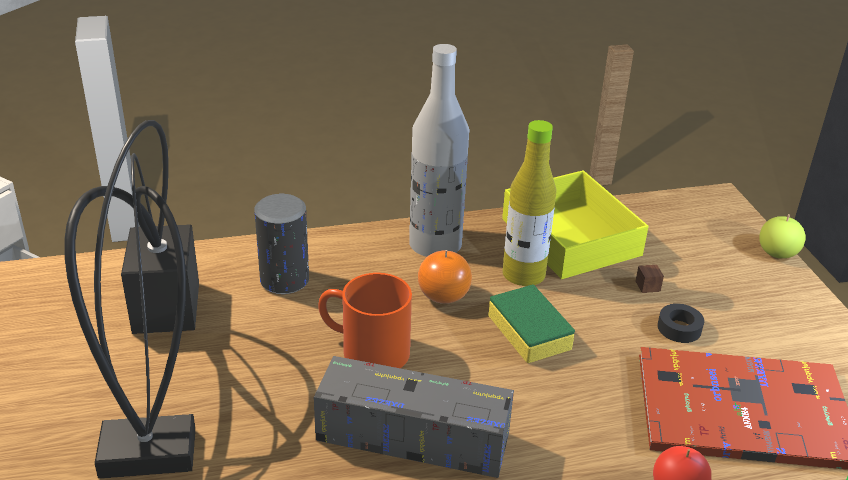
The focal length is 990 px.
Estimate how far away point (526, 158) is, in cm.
125.6
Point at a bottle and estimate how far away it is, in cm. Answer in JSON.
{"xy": [531, 211], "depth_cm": 127.4}
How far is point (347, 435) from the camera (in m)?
1.08
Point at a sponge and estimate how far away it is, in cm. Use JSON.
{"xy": [531, 323], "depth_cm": 122.8}
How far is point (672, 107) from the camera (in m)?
3.83
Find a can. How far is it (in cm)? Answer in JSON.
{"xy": [282, 243], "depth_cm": 126.0}
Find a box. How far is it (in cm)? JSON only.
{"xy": [413, 415], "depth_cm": 104.3}
